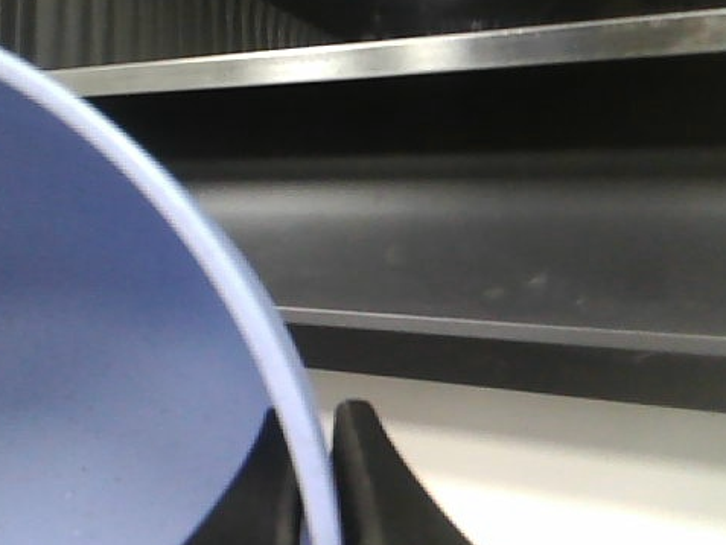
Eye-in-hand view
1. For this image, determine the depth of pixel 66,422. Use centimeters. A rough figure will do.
Estimated at 15 cm.
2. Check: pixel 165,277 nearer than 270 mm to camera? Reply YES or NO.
YES
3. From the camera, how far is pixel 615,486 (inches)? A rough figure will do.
Roughly 13 in.
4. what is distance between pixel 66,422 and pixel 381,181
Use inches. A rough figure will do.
Roughly 9 in in a straight line.
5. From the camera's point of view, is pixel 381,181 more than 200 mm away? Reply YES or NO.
YES
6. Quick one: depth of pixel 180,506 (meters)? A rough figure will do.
It's roughly 0.15 m from the lens.
